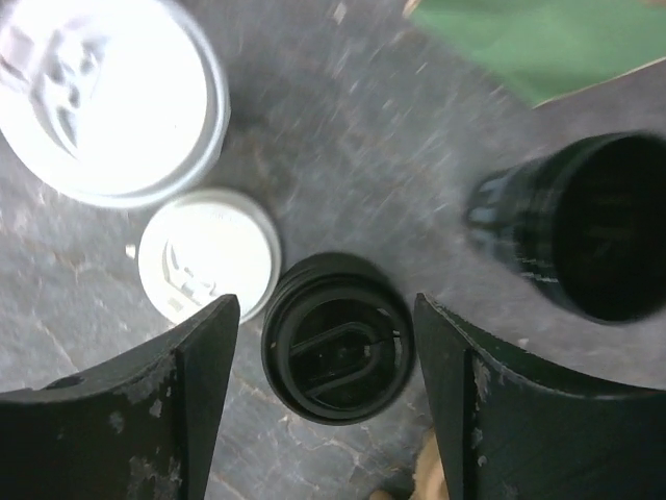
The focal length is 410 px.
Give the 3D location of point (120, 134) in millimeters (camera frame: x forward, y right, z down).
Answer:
(161, -84, -46)

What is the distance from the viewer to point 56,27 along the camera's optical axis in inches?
5.93

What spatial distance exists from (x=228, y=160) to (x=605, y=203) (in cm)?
22.6

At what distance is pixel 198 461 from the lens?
10.5cm

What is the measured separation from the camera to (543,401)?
0.061m

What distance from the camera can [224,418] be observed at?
288 mm

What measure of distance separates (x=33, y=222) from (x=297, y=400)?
0.653 feet

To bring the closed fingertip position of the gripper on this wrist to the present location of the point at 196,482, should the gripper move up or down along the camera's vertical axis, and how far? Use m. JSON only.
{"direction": "down", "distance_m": 0.038}

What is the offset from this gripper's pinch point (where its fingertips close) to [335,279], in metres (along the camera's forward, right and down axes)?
(0.073, 0.004, -0.005)

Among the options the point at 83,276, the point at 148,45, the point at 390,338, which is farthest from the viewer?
the point at 83,276

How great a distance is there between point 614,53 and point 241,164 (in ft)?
0.702

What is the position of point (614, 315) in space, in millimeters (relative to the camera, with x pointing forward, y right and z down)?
(192, 135, 31)

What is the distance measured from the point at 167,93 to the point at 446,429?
0.155 metres

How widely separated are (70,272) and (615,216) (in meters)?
0.331

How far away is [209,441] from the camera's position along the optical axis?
0.114 metres

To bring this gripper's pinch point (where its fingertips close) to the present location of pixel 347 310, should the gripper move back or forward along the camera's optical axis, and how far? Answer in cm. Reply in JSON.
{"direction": "forward", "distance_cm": 6.8}

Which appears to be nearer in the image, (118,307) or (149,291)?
(149,291)

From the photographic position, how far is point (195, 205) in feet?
0.788

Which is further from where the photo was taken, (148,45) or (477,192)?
(477,192)

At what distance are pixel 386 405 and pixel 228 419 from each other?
12.7 centimetres

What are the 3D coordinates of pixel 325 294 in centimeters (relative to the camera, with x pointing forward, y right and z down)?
(21.2, -0.3, 2.2)

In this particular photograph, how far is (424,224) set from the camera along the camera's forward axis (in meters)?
0.286

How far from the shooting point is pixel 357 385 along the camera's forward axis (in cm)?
21.9

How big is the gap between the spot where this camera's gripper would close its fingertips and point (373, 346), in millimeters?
81

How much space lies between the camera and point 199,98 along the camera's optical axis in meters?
0.161

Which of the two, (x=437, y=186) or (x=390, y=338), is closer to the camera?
(x=390, y=338)

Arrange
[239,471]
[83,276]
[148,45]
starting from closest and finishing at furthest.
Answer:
[148,45], [83,276], [239,471]
